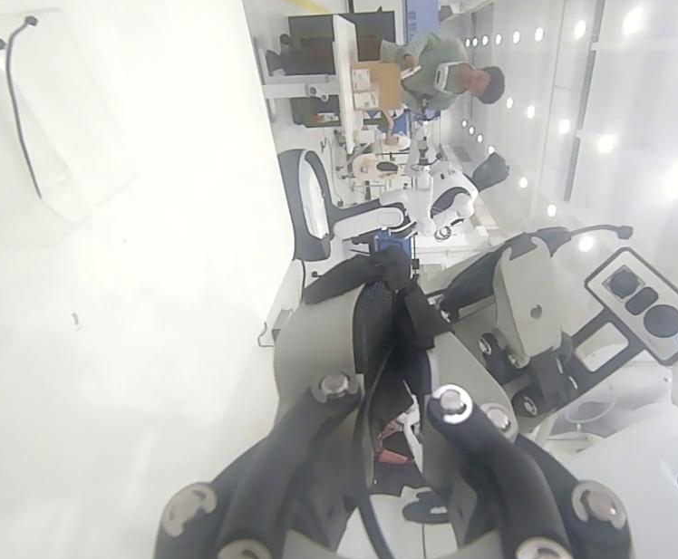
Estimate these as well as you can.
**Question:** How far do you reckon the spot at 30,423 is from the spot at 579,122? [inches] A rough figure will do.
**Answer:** 257

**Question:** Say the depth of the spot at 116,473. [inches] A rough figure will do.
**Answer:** 12

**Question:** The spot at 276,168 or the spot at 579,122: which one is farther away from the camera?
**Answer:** spot at 579,122

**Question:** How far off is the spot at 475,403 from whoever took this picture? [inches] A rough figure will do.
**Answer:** 3

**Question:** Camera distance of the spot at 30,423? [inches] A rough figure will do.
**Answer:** 10

